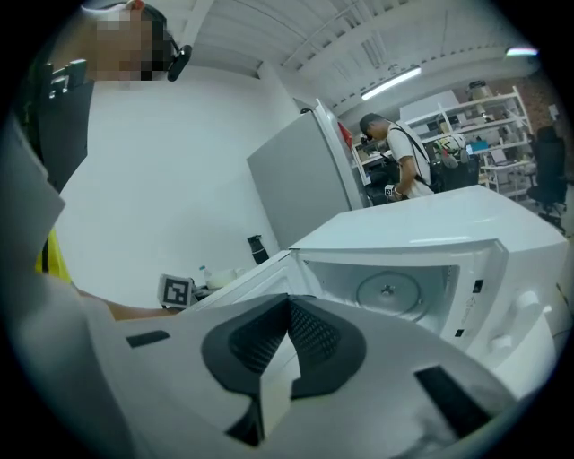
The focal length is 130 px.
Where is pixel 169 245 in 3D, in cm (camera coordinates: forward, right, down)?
(57.1, -61.2, 9.5)

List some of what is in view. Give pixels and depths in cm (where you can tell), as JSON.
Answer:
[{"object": "turntable", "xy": [387, 291], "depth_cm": 30.0}, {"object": "person", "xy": [408, 149]}]

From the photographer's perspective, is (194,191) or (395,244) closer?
(395,244)

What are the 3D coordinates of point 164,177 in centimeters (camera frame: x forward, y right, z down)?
(57.8, -68.8, -27.4)

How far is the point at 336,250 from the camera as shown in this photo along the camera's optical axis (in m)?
0.22

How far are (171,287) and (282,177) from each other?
663mm

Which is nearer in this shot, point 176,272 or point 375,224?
point 375,224

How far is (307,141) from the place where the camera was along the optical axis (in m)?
0.56

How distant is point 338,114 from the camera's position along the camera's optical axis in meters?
2.55

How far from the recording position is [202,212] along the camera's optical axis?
2.309 ft

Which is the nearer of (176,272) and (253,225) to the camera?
(176,272)

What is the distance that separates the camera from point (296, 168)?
2.111 ft

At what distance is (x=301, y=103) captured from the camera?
1.17 m

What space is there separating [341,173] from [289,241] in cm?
49.0

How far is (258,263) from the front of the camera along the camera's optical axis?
84.5cm

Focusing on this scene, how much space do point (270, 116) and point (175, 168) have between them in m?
1.08

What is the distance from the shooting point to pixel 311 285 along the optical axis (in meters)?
0.32

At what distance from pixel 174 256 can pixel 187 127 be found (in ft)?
2.73
